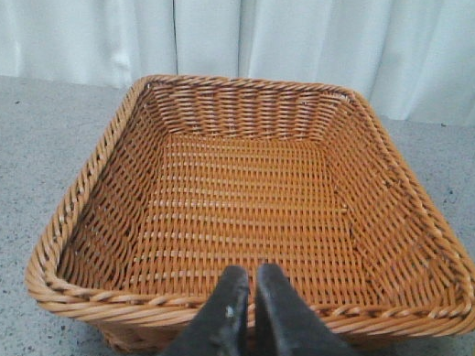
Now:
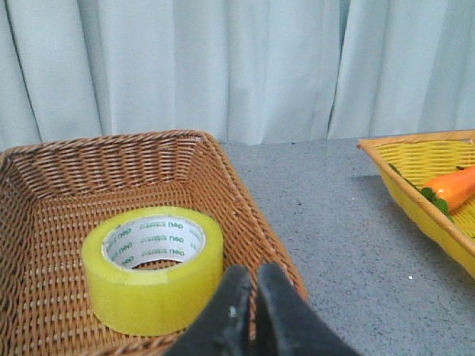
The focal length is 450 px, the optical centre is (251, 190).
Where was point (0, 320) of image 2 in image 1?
[120, 244]
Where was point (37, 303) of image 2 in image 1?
[158, 235]
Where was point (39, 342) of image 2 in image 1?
[156, 276]
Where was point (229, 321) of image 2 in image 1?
on the gripper
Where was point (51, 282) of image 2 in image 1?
[174, 216]
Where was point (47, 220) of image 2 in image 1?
[175, 154]
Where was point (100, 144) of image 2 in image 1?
[239, 86]
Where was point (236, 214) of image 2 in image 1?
[387, 184]
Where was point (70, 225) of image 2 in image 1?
[198, 164]
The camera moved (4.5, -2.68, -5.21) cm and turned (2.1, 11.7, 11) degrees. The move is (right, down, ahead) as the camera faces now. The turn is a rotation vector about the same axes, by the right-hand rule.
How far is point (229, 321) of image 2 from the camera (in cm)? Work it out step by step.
In image 1: it moves with the camera, so can't triangulate
Depth by eye ≈ 8.2 cm
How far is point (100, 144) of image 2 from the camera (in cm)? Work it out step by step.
In image 1: (239, 86)
Lens distortion: small
Without the rotation = (239, 86) rotated by (-2.1, -11.7, -11) degrees = (127, 113)
Shift in y = 113 - 144 = -31 px
Pixels from centre = 113 - 190 = -77 px
Depth = (focal length × move down - pixels from centre × move ahead) / shift = (450 × (-2.68) - (-77) × (-5.21)) / (-31) = (-1206 - 401.17) / (-31) = -1607.17 / (-31) = 51.8 cm
